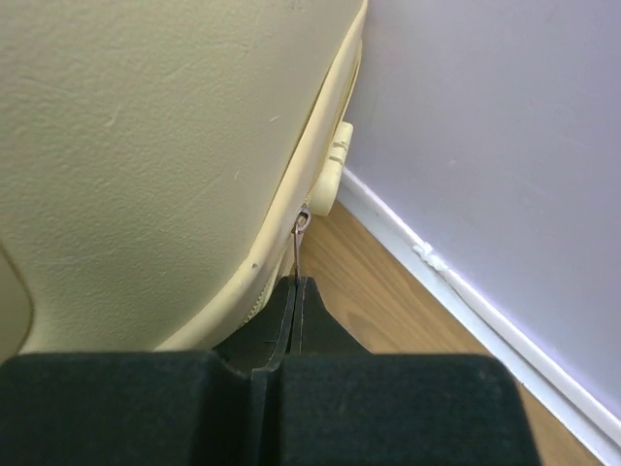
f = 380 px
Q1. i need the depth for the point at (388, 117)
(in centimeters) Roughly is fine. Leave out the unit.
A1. 31

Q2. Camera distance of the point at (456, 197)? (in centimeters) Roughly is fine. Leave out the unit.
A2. 28

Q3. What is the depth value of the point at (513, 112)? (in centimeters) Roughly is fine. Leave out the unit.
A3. 22

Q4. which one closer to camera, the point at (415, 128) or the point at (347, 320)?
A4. point at (347, 320)

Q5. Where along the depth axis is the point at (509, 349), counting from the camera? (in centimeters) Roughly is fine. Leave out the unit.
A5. 25

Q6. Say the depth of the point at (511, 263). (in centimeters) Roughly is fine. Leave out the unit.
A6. 26

